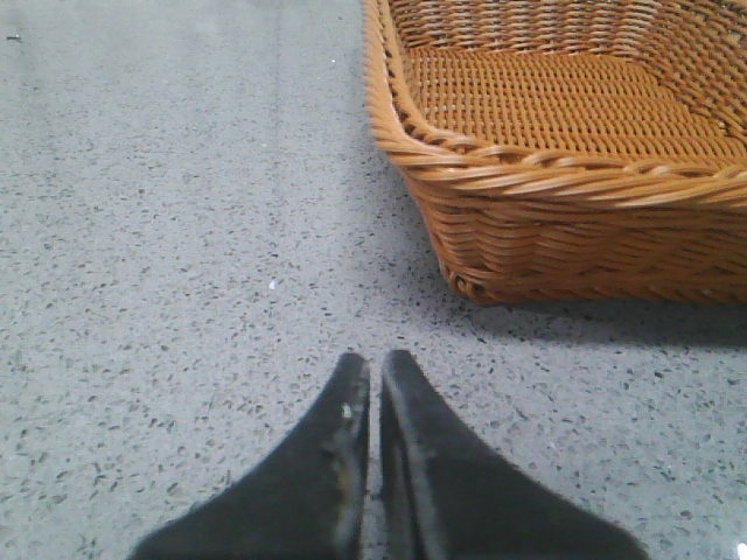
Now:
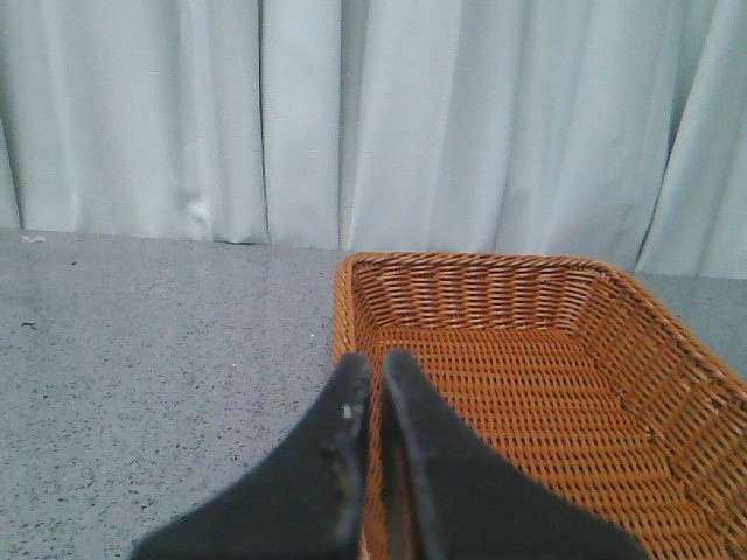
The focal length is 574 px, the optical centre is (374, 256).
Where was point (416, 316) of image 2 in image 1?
[452, 39]
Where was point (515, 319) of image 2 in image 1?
[566, 44]
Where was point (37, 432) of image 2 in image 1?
[30, 113]
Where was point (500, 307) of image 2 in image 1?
[550, 30]
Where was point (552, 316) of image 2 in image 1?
[610, 42]
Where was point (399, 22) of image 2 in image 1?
out of view
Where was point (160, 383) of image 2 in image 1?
[164, 86]
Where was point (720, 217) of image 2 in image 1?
out of view
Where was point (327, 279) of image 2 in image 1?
[348, 23]
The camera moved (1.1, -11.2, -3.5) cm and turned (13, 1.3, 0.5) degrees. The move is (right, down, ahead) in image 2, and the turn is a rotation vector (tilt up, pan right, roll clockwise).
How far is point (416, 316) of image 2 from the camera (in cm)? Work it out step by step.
Same point in image 1: (452, 39)
Lens distortion: small
Without the rotation = (452, 39) rotated by (-13, -1.3, -0.5) degrees = (433, 178)
Parallax in y = 178 - 316 = -138 px
Pixels from centre = 178 - 256 = -78 px
Depth = (focal length * move down - pixels from centre * move ahead) / parallax = (574 * (-11.2) - (-78) * (-3.5)) / (-138) = (-6428.8 - 273) / (-138) = -6701.8 / (-138) = 48.6 cm
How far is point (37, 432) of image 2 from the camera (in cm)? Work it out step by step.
Same point in image 1: (30, 113)
Lens distortion: small
Without the rotation = (30, 113) rotated by (-13, -1.3, -0.5) degrees = (22, 248)
Parallax in y = 248 - 432 = -184 px
Pixels from centre = 248 - 256 = -8 px
Depth = (focal length * move down - pixels from centre * move ahead) / parallax = (574 * (-11.2) - (-8) * (-3.5)) / (-184) = (-6428.8 - 28) / (-184) = -6456.8 / (-184) = 35.1 cm
